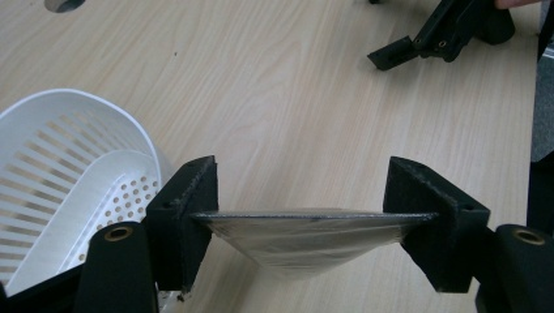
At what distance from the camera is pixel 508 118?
0.869 feet

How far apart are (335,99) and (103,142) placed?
7.86 inches

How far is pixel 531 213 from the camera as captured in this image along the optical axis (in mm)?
311

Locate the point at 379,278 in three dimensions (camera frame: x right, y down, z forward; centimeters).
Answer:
(7.7, 9.2, 21.3)

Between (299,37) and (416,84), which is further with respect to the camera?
(299,37)

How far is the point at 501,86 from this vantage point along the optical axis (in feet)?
0.914

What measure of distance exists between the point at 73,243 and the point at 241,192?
134mm

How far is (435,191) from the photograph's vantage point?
0.076 meters

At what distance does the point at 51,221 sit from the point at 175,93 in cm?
14.7

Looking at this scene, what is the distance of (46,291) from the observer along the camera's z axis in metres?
0.061

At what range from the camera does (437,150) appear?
0.253 m

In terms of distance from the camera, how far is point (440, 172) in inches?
9.62

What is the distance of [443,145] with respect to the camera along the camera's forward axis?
254 mm

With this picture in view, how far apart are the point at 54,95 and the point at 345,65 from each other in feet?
0.798

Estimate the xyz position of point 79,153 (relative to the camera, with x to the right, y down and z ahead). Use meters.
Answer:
(-0.141, -0.002, 0.200)

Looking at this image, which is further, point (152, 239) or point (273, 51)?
point (273, 51)

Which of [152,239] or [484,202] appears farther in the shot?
[484,202]

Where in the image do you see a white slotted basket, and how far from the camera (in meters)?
(62, 170), 0.193 meters
